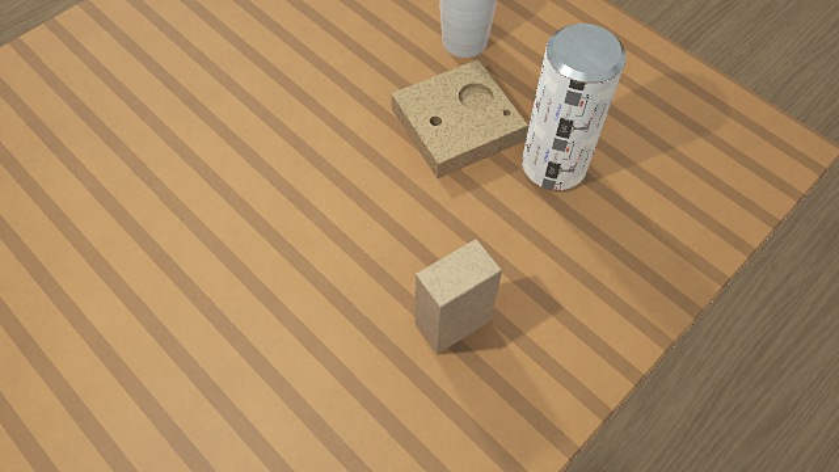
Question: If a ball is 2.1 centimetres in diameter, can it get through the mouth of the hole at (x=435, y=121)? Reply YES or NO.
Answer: NO

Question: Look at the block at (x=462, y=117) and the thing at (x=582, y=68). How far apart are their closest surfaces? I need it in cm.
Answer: about 0.7 centimetres

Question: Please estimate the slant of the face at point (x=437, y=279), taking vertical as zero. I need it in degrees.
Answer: about 90 deg

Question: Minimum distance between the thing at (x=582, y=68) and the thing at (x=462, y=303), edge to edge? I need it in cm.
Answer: about 11.0 centimetres

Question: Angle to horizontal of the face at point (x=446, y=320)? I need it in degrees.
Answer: about 90 deg

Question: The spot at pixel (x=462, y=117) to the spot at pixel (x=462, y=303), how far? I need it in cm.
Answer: about 19.4 centimetres

